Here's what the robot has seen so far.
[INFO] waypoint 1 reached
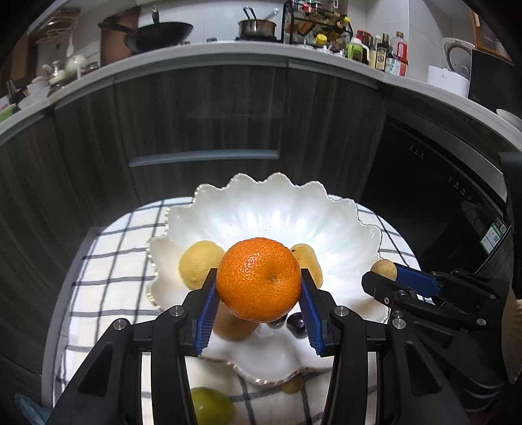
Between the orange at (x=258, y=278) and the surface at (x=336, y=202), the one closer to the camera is the orange at (x=258, y=278).
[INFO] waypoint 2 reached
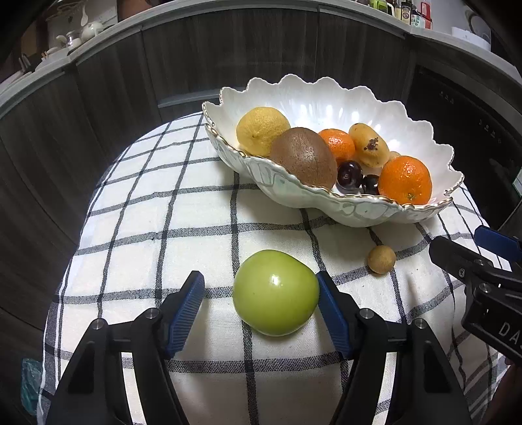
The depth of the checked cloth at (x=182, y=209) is 179 millimetres.
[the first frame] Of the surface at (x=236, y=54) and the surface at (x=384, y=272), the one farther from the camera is the surface at (x=236, y=54).
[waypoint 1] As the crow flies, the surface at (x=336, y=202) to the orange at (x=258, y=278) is 240 millimetres.
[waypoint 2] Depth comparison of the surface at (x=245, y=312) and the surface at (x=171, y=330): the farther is the surface at (x=245, y=312).
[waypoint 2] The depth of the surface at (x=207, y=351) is 106 millimetres.
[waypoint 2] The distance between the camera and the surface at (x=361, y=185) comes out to 170 millimetres.
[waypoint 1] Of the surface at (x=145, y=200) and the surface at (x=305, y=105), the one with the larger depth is the surface at (x=145, y=200).
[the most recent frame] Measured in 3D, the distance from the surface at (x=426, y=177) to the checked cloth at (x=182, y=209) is 211 millimetres.
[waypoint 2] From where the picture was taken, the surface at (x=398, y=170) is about 120 millimetres away.
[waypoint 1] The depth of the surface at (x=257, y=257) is 97 millimetres.
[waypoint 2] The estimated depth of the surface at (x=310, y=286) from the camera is 94 millimetres.
